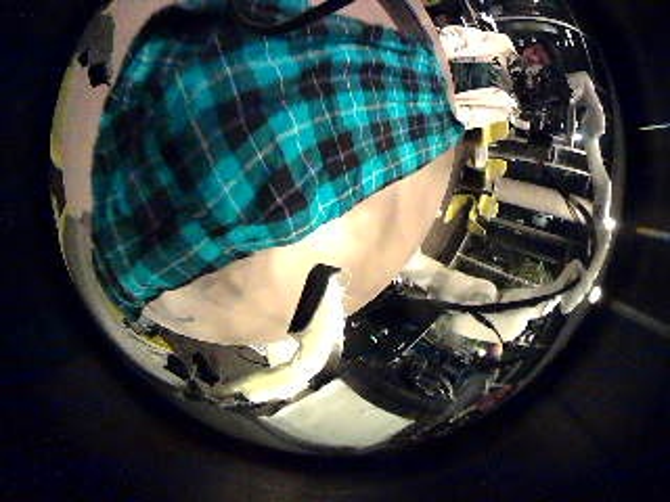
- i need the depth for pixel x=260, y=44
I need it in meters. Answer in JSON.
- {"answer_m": 0.110}
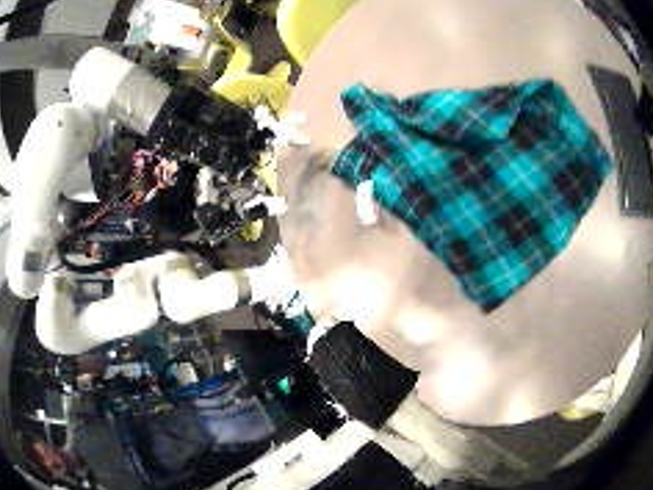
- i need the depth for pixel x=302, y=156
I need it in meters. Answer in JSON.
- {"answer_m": 0.450}
